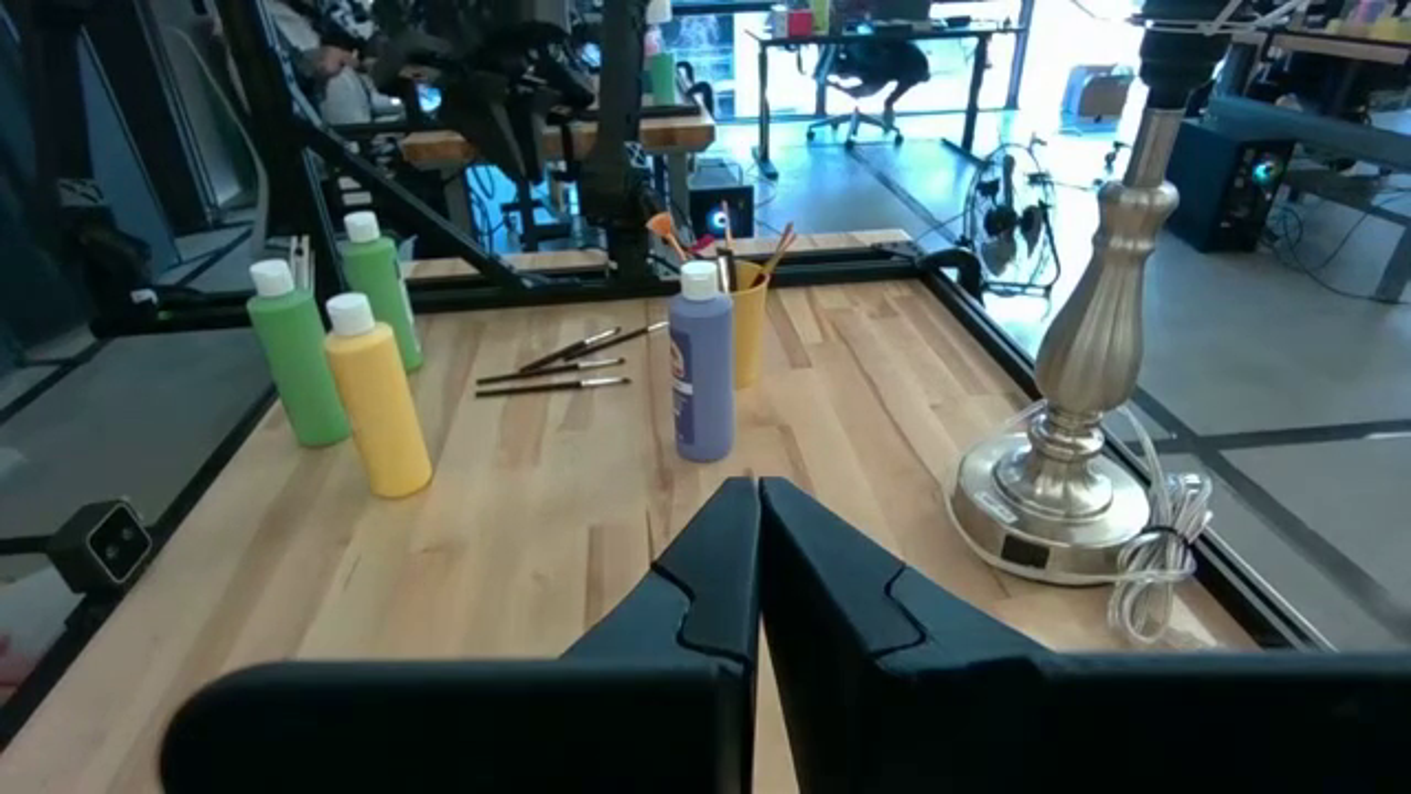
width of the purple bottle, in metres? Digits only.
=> 0.046
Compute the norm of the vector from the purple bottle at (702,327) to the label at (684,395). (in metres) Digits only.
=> 0.066
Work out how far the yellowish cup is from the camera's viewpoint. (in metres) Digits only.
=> 0.651
